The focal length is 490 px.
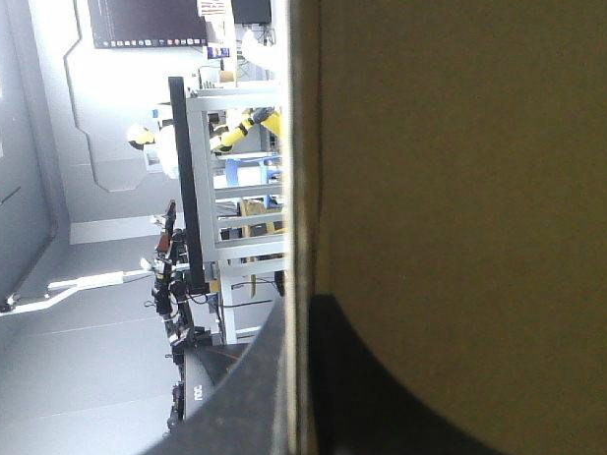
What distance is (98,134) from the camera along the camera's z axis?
5.17m

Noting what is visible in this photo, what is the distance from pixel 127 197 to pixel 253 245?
4215 mm

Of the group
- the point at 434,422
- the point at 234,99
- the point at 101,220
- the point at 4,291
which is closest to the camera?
the point at 434,422

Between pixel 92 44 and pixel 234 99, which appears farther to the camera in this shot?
pixel 92 44

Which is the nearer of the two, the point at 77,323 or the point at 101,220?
the point at 77,323

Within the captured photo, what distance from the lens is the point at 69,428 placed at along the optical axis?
3.24 metres

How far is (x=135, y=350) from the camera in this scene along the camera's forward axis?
3853 mm

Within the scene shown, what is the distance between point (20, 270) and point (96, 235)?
0.88m

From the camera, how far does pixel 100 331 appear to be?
4.06 metres

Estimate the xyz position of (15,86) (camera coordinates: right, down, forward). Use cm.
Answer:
(-279.0, -136.7, 468.0)

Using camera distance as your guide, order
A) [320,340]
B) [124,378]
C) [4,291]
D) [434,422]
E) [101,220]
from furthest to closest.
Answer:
[101,220] > [4,291] > [124,378] > [320,340] > [434,422]

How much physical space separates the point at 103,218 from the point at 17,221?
2.960ft

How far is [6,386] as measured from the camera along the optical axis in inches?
140.94

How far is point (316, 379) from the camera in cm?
9.5

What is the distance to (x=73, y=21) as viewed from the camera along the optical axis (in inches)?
187.83

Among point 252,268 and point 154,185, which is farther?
point 154,185

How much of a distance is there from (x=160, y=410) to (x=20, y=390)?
3.551 ft

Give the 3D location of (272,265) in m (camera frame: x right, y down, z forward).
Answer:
(-0.110, 0.134, 1.701)

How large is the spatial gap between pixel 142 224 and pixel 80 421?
262.2 cm

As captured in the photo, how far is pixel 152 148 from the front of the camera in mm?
2577

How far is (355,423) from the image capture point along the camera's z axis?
6.8 centimetres

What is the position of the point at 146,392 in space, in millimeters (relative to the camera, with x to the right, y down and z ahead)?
(-1097, 1151, 3472)

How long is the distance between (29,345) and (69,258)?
139.0 centimetres
